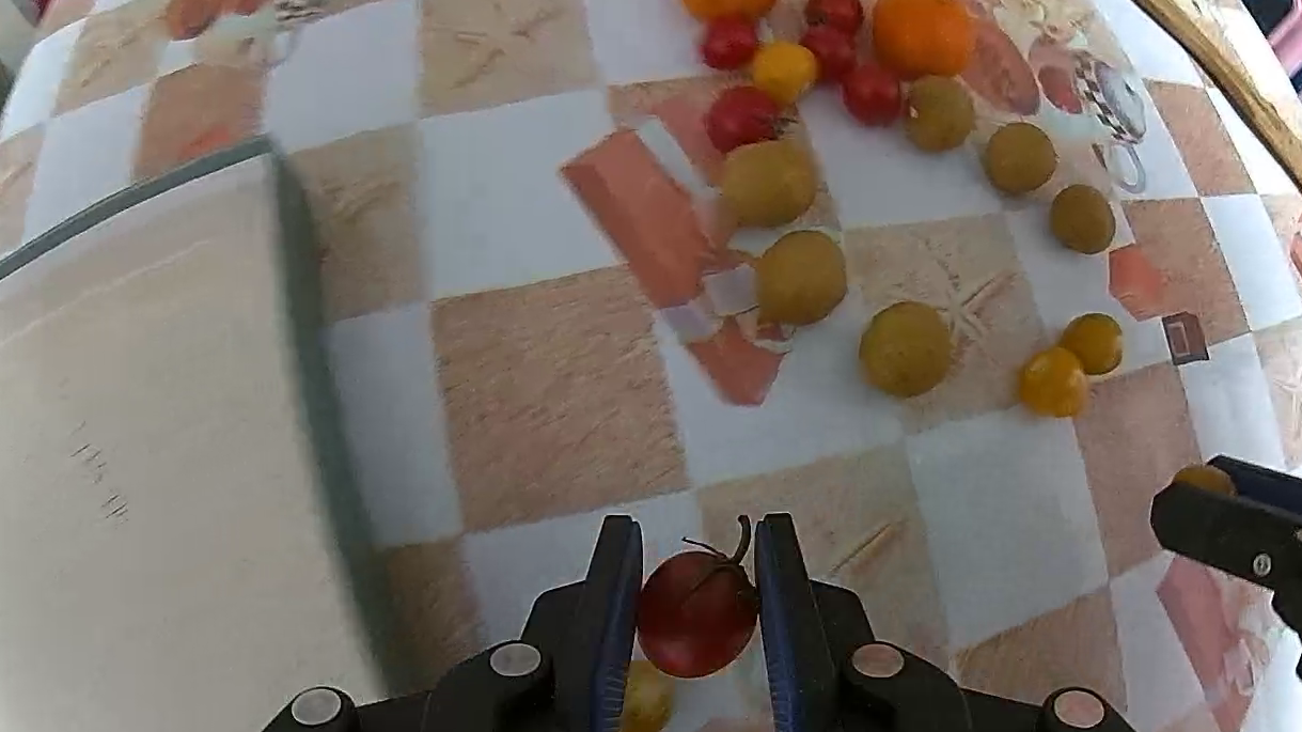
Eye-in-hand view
Query: If the robot clears objects from left to right in the image, which does it pick first, the olive-yellow fruit at column 801, row 274 or the small orange fruit at column 1051, row 384?
[A] the small orange fruit [B] the olive-yellow fruit
Result: B
Query: If you walked around to the far side and faced the camera, would the olive-yellow fruit at column 801, row 274 be on your left or right relative to the small orange fruit at column 1051, row 384?
[A] right [B] left
Result: A
